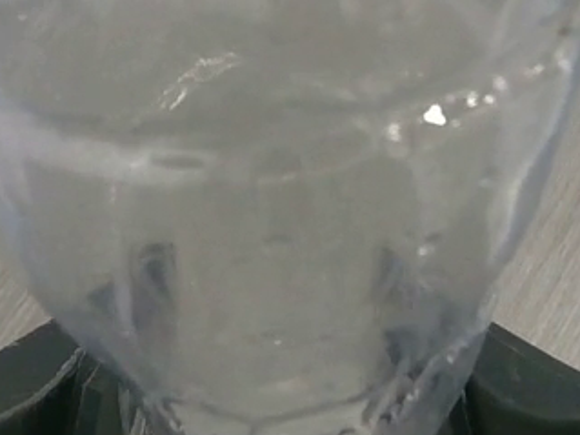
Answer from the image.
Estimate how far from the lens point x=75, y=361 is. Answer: Approximately 90 millimeters.
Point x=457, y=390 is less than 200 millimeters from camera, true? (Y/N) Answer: Y
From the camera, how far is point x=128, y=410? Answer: Estimated at 102 millimeters.
